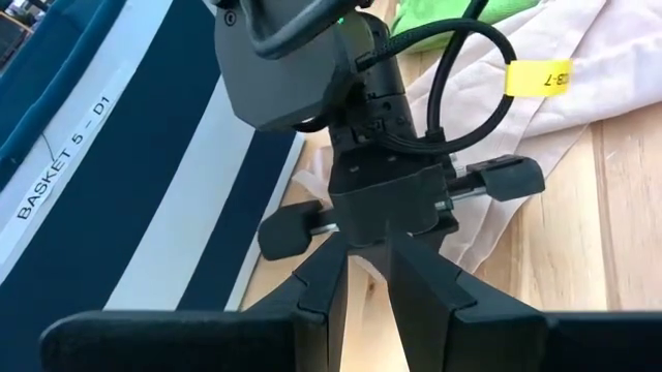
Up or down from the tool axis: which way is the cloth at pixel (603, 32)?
up

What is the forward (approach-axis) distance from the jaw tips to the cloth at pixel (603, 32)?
about 9 in

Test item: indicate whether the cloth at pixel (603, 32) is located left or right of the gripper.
right

